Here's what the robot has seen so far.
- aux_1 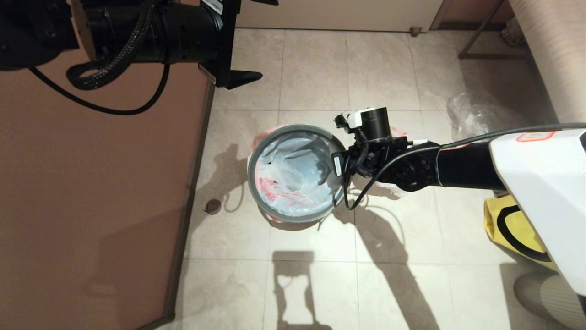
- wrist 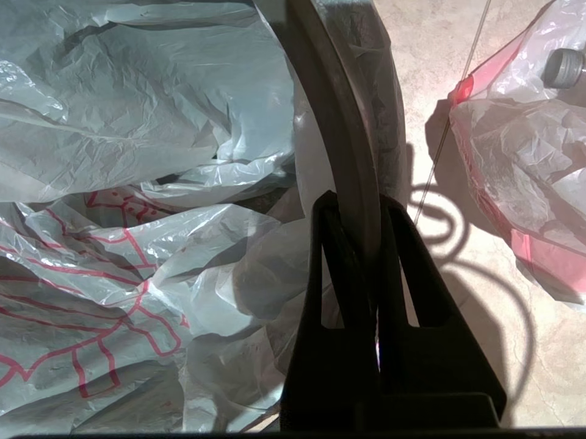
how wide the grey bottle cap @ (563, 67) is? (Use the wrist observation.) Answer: Approximately 2.6 cm.
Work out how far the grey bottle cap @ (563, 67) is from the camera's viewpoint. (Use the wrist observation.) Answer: Approximately 28.8 cm.
